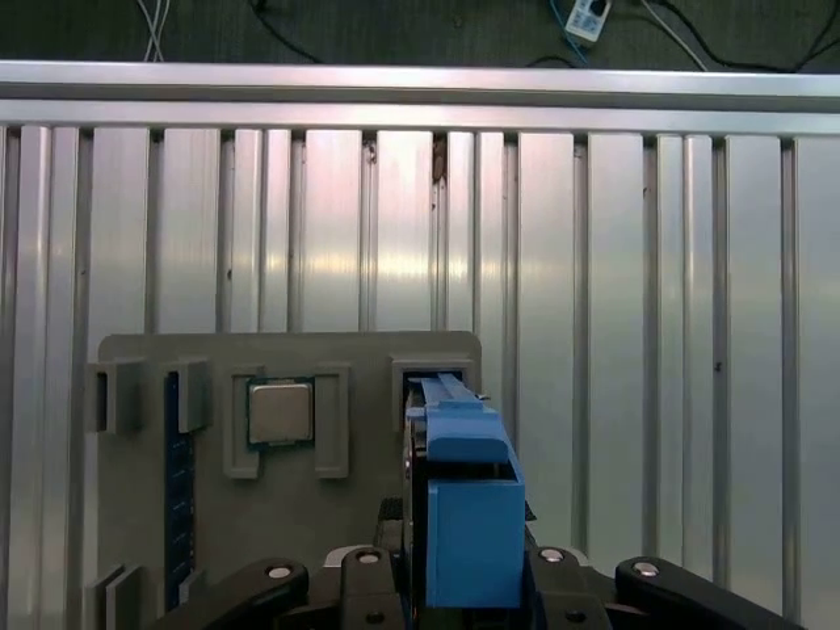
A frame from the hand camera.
- How wide is the square silver processor chip where the fingers would close on it (centimetres)?
- Just about 3.1 centimeters.
- Compute the depth of the square silver processor chip in camera coordinates. Measure in centimetres.
- 27.0 centimeters, roughly.
